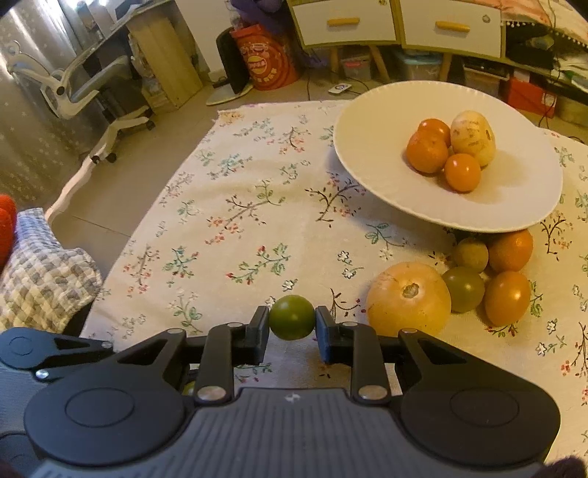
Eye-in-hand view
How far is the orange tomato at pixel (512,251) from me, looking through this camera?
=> 13.6 centimetres.
